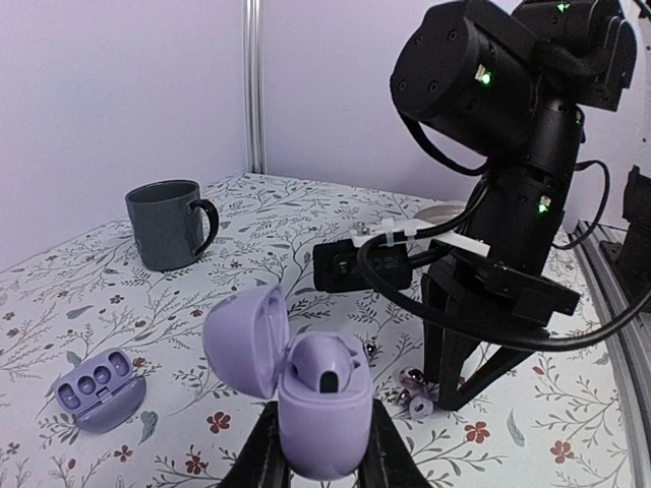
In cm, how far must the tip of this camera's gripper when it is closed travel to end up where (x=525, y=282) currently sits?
11.4

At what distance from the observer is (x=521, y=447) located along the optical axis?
16.9 centimetres

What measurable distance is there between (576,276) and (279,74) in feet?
2.301

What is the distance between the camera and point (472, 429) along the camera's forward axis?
0.189 metres

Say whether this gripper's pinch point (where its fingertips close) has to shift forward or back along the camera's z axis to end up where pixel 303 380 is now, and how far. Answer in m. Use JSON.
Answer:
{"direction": "back", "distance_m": 0.028}

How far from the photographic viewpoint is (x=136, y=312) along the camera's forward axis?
0.302 metres

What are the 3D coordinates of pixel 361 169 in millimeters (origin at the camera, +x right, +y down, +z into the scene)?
(82, -148, 721)

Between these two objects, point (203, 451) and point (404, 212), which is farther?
point (404, 212)

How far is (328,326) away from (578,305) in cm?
27.6

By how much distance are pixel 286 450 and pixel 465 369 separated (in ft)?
0.726

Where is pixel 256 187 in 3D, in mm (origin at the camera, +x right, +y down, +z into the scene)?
(-132, -104, 683)

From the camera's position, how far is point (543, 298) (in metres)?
0.146

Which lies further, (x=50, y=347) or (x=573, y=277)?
(x=573, y=277)

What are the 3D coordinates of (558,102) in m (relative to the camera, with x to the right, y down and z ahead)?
(0.129, -0.075, 0.149)

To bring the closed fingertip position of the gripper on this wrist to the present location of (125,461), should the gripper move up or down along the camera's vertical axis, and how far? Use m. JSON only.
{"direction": "down", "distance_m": 0.085}

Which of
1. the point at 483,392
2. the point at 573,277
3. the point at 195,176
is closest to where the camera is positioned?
the point at 483,392

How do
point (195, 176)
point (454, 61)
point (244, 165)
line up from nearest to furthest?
1. point (454, 61)
2. point (195, 176)
3. point (244, 165)

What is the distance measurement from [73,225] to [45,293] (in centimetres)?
18.0

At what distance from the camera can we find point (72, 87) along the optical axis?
399 millimetres

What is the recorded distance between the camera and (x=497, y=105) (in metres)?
0.134

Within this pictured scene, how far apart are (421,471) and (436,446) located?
0.153 meters

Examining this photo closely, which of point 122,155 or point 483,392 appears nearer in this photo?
point 483,392

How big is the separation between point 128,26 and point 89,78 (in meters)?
0.118

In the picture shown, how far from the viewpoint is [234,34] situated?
671 mm

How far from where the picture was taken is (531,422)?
0.186 m

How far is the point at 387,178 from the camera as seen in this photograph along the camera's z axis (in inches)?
27.60

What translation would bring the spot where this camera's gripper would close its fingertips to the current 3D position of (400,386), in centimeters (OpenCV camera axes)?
(5.5, 5.4, 13.5)
